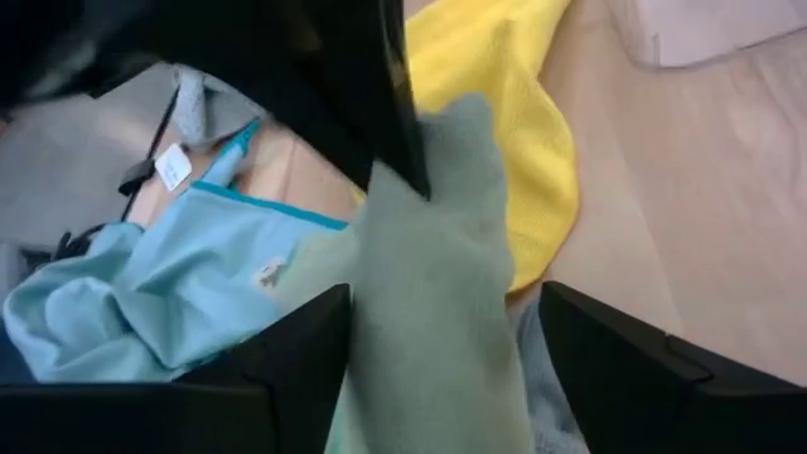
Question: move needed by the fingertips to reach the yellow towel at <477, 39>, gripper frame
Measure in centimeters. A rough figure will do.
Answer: right by 3 centimeters, up by 8 centimeters, forward by 18 centimeters

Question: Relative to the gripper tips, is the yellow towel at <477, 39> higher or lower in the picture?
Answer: higher

